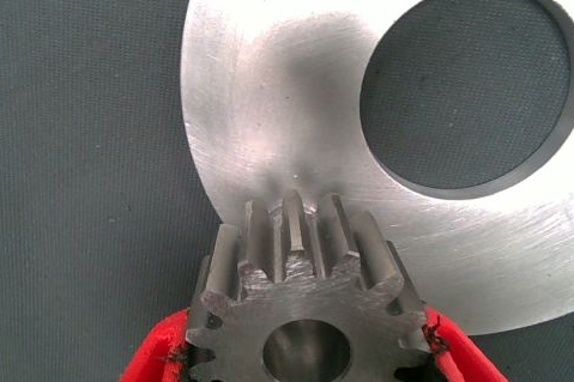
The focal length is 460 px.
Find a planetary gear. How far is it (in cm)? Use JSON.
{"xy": [303, 331], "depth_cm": 8.5}
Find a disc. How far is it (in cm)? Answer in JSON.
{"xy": [278, 94], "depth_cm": 10.8}
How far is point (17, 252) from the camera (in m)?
0.145
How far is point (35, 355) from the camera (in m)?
0.161
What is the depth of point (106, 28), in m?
0.114
